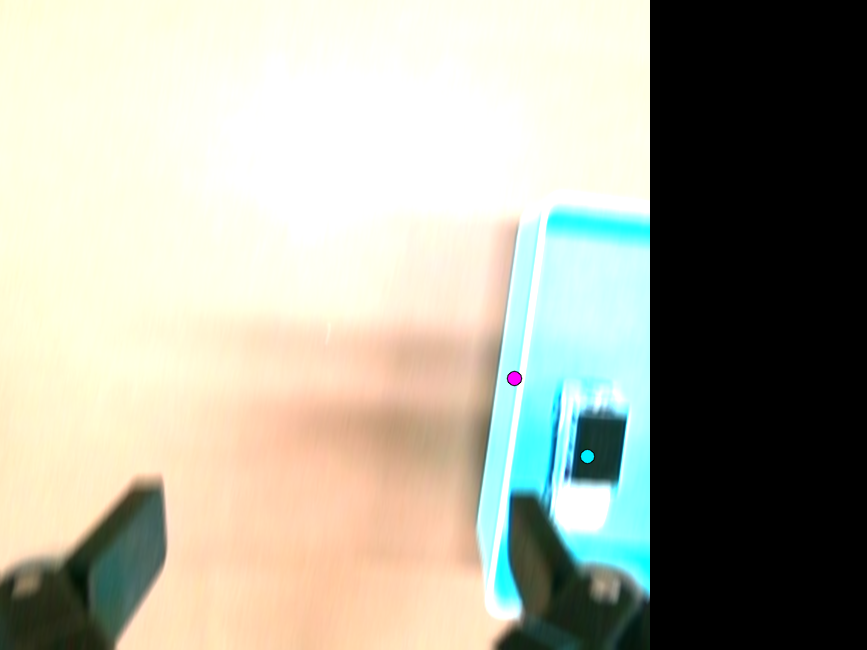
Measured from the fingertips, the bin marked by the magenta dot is 315 millimetres away.
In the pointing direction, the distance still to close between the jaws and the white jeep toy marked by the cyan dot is 318 millimetres.
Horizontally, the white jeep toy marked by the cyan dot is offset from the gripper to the right.
